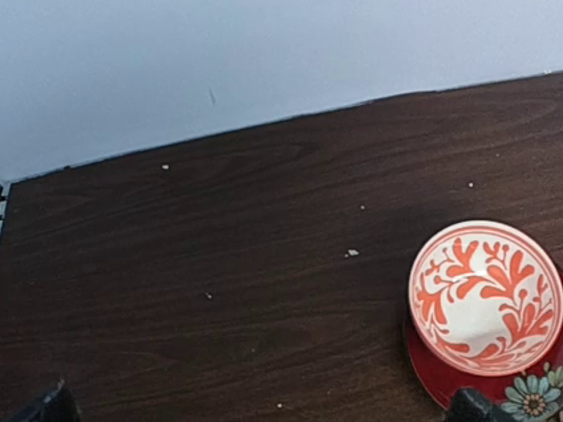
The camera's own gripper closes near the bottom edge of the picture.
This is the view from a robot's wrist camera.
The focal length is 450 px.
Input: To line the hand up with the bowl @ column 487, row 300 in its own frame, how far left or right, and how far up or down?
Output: To center the bowl @ column 487, row 300 on the tool axis, the gripper moves 17.5 cm right and 11.7 cm down.
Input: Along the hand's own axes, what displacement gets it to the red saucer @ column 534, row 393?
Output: Shift 20.5 cm right, 16.2 cm down and 11.8 cm forward.
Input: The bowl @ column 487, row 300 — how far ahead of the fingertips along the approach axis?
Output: 18.0 cm in the pointing direction.
